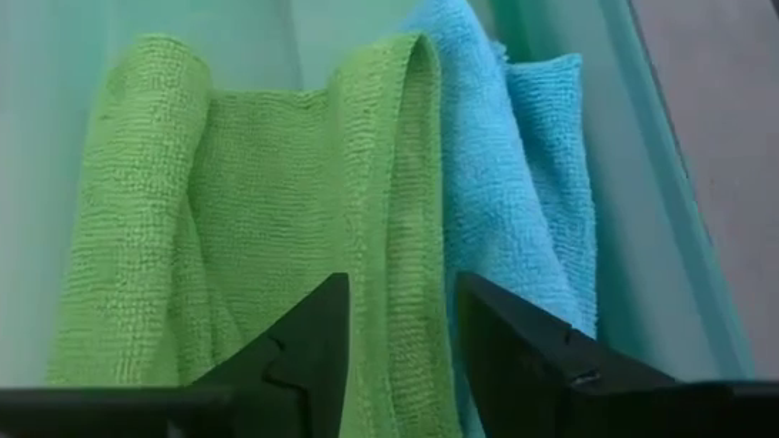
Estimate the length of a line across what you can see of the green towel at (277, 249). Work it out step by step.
Real size ≈ 10.0 cm
Edges: (72, 252), (441, 248)
Apparent size = √((441 - 72)² + (252 - 248)²) = 369 px
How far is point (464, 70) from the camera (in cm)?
14.0
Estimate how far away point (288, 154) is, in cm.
16.6
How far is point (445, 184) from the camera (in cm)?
13.2
